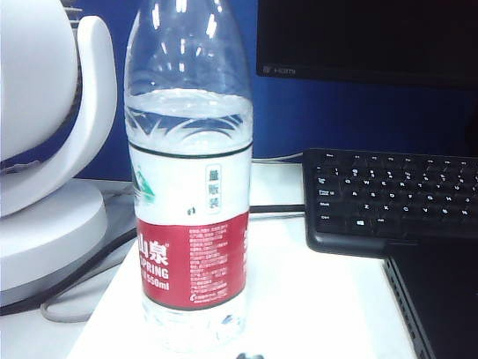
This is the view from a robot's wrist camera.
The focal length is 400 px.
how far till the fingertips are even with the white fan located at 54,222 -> Estimated 24.2cm.
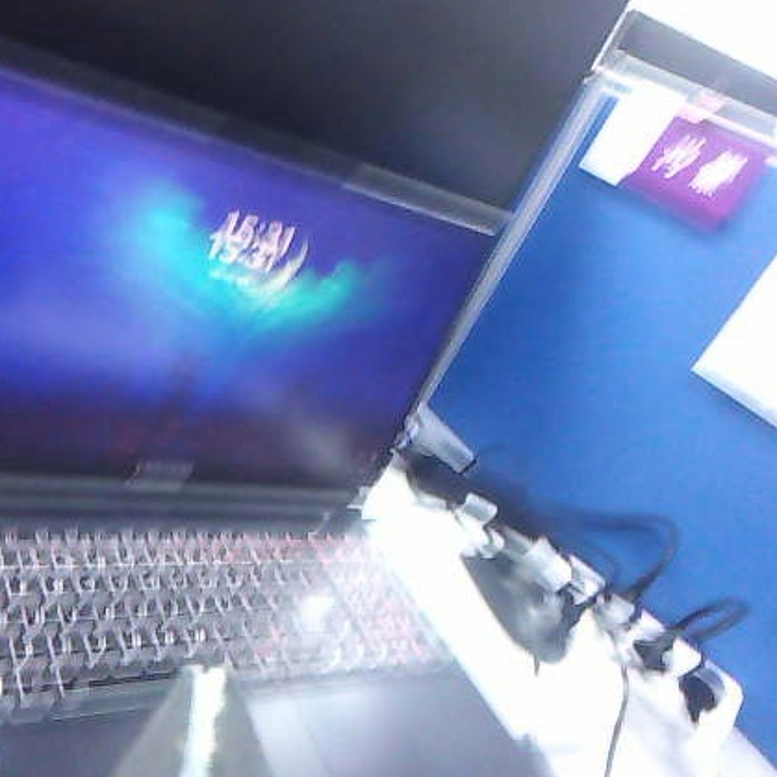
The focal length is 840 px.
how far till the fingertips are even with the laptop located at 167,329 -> Estimated 35.1cm.
